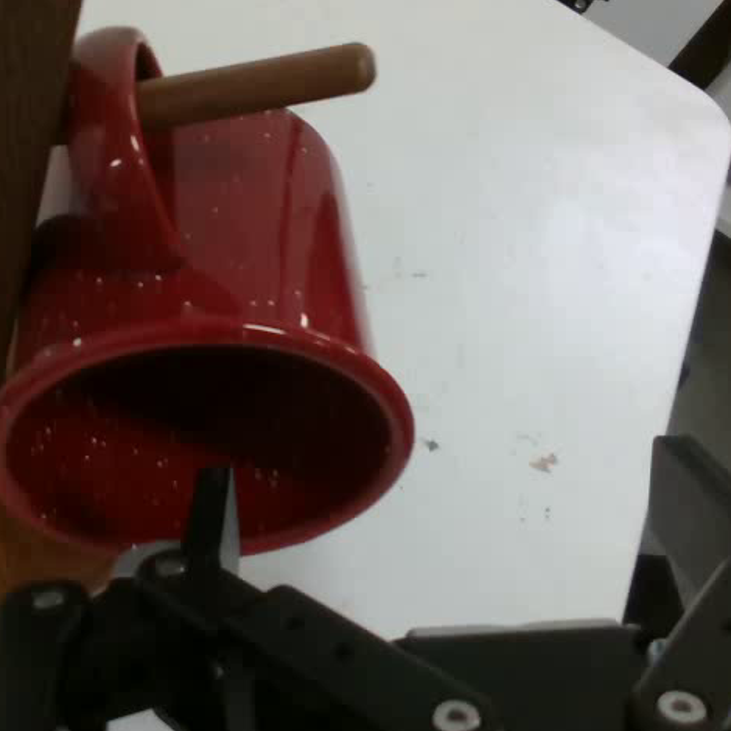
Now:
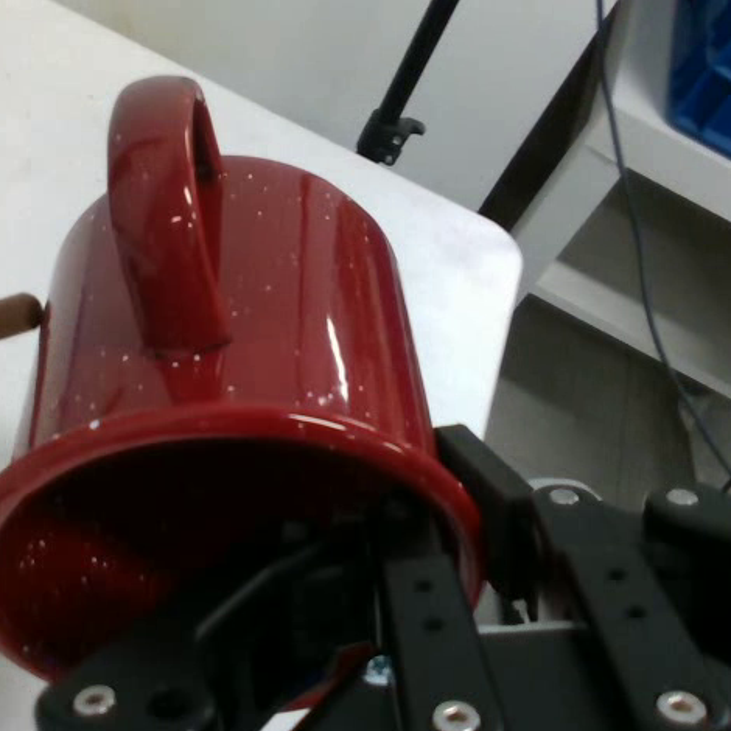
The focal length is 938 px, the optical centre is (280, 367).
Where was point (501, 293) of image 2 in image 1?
[712, 168]
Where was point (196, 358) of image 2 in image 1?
moved
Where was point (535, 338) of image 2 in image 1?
hidden
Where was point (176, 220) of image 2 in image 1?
moved
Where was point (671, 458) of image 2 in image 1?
out of view
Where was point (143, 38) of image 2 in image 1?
out of view
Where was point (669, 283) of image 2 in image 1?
out of view
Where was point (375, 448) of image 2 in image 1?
moved
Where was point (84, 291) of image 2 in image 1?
moved
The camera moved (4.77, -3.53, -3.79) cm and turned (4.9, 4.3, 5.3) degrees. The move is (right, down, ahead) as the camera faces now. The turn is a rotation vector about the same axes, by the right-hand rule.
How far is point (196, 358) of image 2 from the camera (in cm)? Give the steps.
Same point in image 1: it moved, so can't triangulate
Estimated depth ≈ 14.5 cm
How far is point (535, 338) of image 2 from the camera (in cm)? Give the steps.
Same point in image 1: hidden, so can't triangulate
Estimated depth ≈ 143.5 cm
